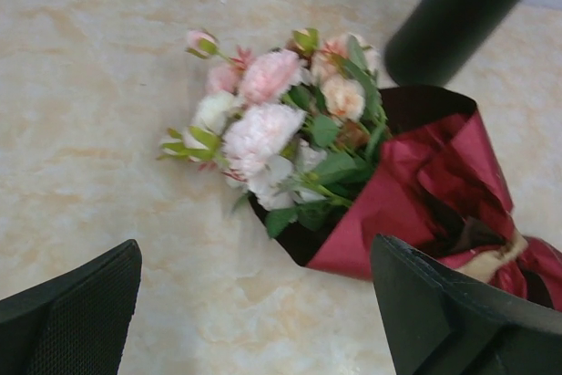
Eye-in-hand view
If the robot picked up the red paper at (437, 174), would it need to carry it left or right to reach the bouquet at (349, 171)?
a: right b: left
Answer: b
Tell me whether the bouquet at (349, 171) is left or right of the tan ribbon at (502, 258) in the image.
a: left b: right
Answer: a
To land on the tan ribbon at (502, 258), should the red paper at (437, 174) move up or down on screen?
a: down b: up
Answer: a
